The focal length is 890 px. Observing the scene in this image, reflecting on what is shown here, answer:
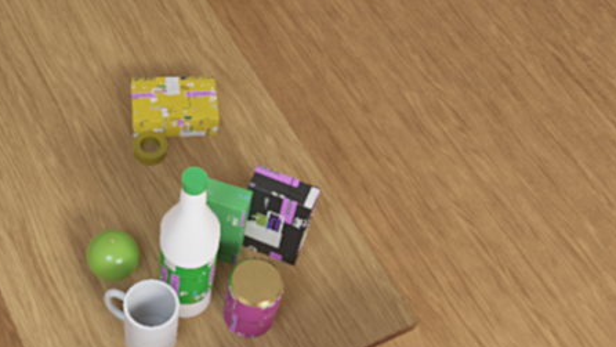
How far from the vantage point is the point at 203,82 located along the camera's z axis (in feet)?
4.764

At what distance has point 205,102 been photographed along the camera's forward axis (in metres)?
1.429

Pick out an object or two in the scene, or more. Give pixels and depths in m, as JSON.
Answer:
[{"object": "box", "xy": [174, 105], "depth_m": 1.416}, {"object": "mug", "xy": [149, 313], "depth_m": 1.240}, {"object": "bottle", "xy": [189, 245], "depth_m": 1.102}]

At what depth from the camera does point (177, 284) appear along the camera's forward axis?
46.43 inches

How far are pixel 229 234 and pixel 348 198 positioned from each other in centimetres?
133.2

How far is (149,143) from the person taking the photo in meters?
1.421

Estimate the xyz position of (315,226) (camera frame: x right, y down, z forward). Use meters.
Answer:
(0.011, 0.081, 1.382)

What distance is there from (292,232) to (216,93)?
12.00 inches

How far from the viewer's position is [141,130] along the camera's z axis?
1.410 m

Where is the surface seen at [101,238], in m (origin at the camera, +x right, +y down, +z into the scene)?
(-0.291, 0.091, 1.236)

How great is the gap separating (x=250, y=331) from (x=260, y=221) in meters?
0.156

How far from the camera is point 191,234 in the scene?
109.3 centimetres

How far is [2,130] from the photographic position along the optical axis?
4.565 feet

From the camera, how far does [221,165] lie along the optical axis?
4.657 feet

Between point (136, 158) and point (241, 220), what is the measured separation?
0.270 meters
